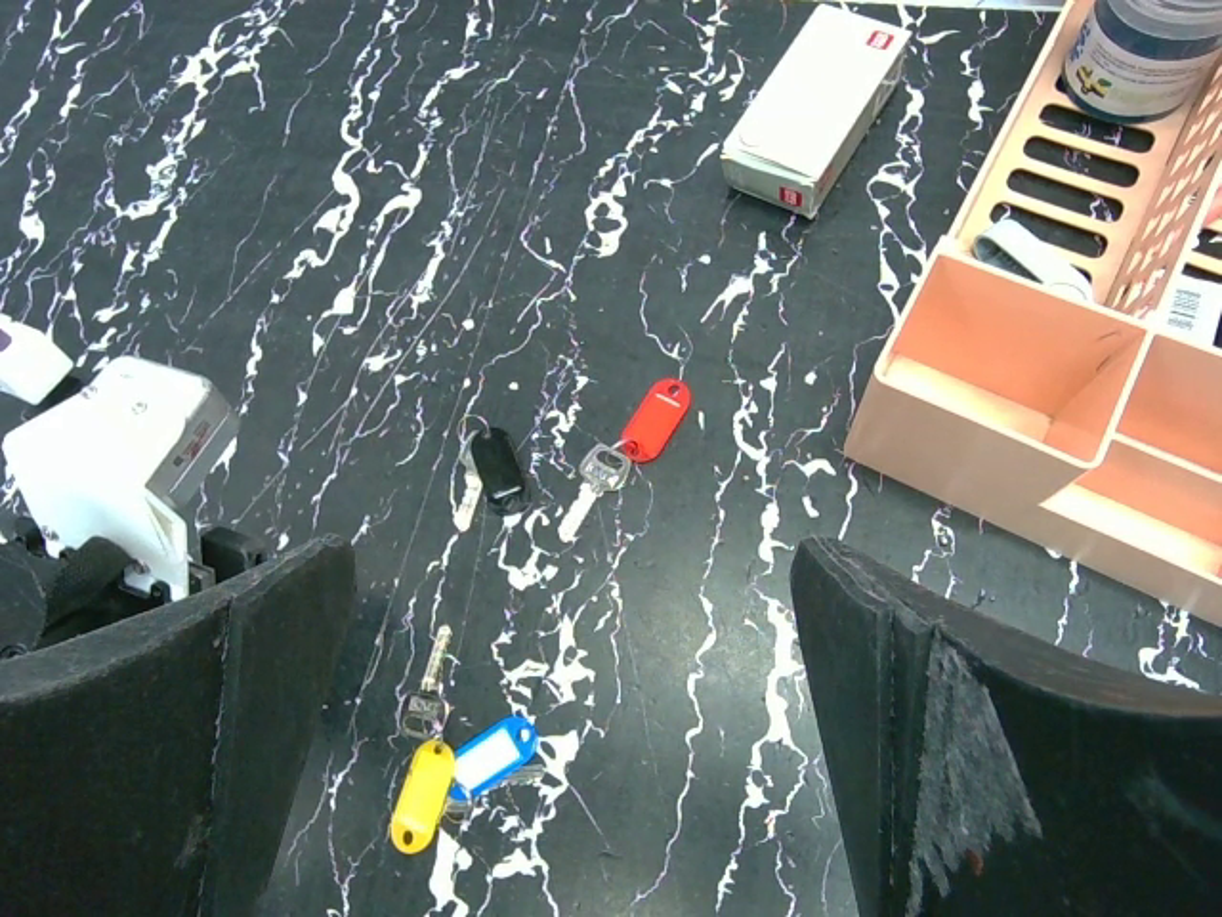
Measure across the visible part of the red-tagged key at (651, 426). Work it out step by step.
Real size ~ 4.7 cm
Edge pixels: (632, 457), (680, 381)
Size in the image = sqrt((680 - 632)**2 + (457 - 381)**2) = 90 px
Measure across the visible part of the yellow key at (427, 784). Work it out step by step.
Real size ~ 4.9 cm
Edge pixels: (404, 853), (442, 743)
Size in the image = sqrt((442 - 404)**2 + (853 - 743)**2) = 116 px
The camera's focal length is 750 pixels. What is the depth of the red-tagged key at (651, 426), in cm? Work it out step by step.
Distance from the camera = focal length * real size / size in the image = 750 * 4.7 / 90 = 39.2 cm
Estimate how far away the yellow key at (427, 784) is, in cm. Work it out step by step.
Distance from the camera = focal length * real size / size in the image = 750 * 4.9 / 116 = 31.7 cm
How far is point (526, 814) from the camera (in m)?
0.333
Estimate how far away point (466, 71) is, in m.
0.484
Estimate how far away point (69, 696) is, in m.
0.069
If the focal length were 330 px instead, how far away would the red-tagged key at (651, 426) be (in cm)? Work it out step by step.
Distance from the camera = focal length * real size / size in the image = 330 * 4.7 / 90 = 17.2 cm
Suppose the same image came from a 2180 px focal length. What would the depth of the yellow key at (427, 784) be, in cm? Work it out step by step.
Distance from the camera = focal length * real size / size in the image = 2180 * 4.9 / 116 = 92.1 cm
